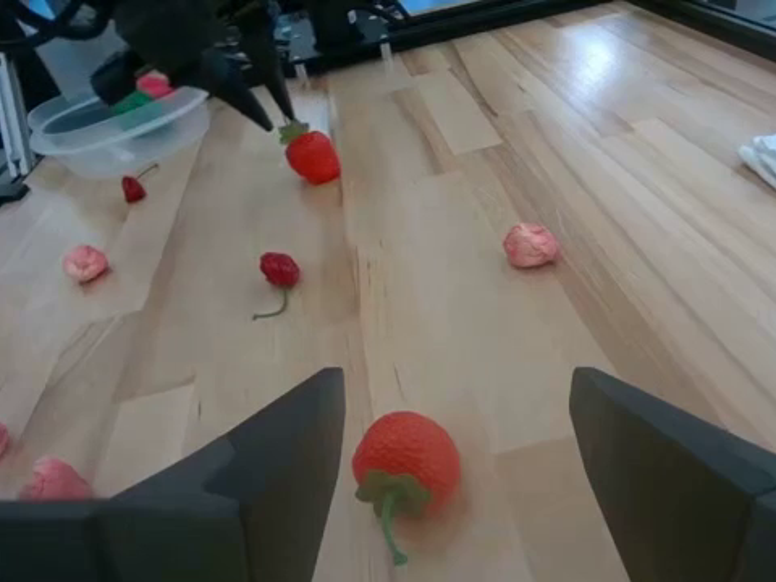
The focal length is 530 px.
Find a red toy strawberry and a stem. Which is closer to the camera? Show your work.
Red toy strawberry: pixel (408, 458), depth ≈ 18.7 cm
Stem: pixel (261, 316), depth ≈ 31.0 cm
Compare the depths: 18.7 < 31.0
Closer: red toy strawberry
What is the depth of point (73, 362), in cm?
30.9
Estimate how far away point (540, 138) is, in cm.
41.5
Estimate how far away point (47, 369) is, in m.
0.308
